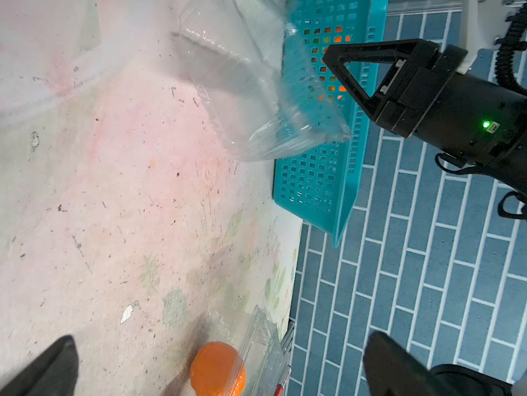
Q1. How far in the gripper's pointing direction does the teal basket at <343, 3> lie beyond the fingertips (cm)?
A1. Roughly 33.1 cm

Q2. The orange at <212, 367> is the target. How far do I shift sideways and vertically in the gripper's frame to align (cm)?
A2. Left by 1.0 cm; down by 21.3 cm

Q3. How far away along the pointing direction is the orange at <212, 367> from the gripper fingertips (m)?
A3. Roughly 0.119 m

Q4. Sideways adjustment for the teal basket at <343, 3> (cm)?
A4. Right by 14.4 cm

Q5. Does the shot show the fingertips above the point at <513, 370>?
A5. Yes

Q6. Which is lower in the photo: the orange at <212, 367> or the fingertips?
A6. The orange at <212, 367>

